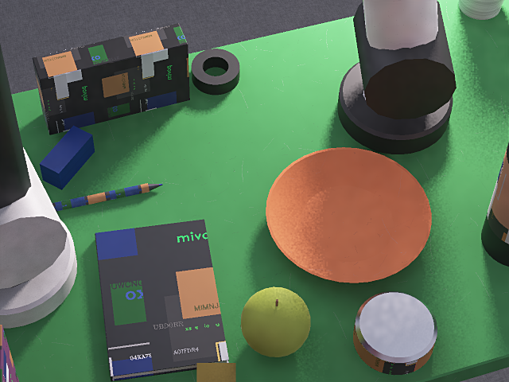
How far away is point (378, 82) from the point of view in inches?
51.75

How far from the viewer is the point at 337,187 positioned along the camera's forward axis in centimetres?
137.2

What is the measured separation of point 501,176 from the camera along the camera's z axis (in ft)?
4.068

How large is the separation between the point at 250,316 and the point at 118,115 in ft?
1.136

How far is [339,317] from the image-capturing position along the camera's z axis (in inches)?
50.18

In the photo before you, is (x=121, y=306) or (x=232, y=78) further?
(x=232, y=78)

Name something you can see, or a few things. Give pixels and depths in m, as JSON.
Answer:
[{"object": "book", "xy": [159, 300], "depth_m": 1.270}, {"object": "can", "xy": [394, 333], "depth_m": 1.225}]

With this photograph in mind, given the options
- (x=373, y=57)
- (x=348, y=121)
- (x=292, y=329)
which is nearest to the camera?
(x=292, y=329)

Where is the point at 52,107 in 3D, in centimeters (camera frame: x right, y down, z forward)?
(-23.2, -9.6, 137.8)

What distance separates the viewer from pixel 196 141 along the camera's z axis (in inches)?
55.64

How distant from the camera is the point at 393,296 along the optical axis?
49.24 inches

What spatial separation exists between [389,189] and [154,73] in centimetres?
30.2

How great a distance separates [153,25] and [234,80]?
1377mm

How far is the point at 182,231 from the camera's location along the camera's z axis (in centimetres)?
132.3

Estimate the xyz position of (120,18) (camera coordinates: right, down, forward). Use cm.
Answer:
(-31.4, -40.3, 280.1)

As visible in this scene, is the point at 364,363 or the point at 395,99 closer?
the point at 364,363

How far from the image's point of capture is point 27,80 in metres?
2.681

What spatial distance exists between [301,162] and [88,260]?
0.869 feet
